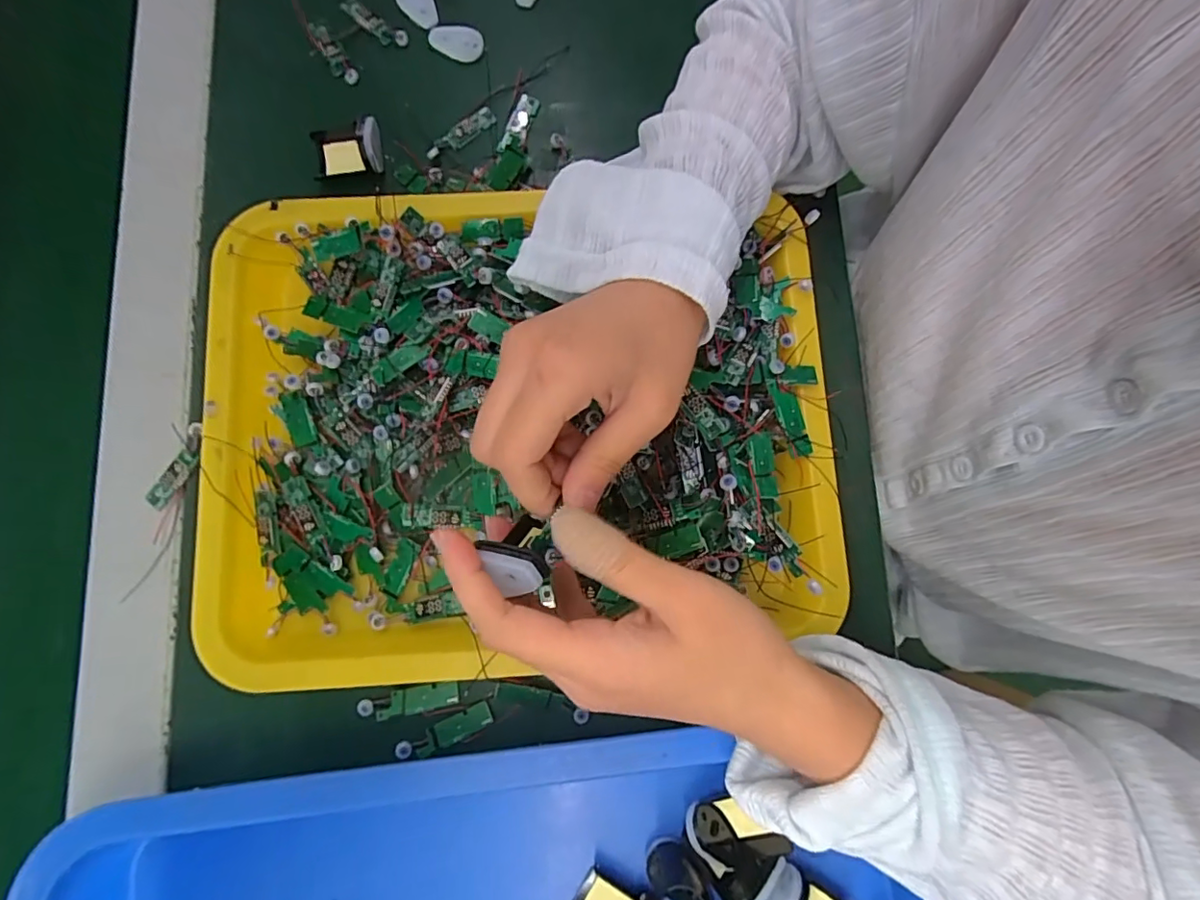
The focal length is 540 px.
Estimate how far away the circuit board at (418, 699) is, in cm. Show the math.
Edge pixels: (374, 711), (460, 698)
Real size: about 4.7 cm
Apparent size = sqrt((460 - 374)^2 + (711 - 698)^2) = 87 px
Depth = focal length * real size / apparent size = 540 * 4.7 / 87 = 29.2 cm
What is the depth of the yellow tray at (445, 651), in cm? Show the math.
Edge pixels: (199, 449), (835, 449)
Real size: about 34.4 cm
Apparent size = 835 - 199 = 636 px
Depth = focal length * real size / apparent size = 540 * 34.4 / 636 = 29.2 cm
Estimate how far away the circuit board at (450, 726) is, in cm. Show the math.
Edge pixels: (395, 757), (493, 711)
Real size: about 5.7 cm
Apparent size = sqrt((493 - 395)^2 + (757 - 711)^2) = 108 px
Depth = focal length * real size / apparent size = 540 * 5.7 / 108 = 28.5 cm
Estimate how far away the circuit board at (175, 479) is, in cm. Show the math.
Edge pixels: (197, 450), (152, 506)
Real size: about 4.1 cm
Apparent size = sqrt((197 - 152)^2 + (506 - 450)^2) = 72 px
Depth = focal length * real size / apparent size = 540 * 4.1 / 72 = 30.8 cm
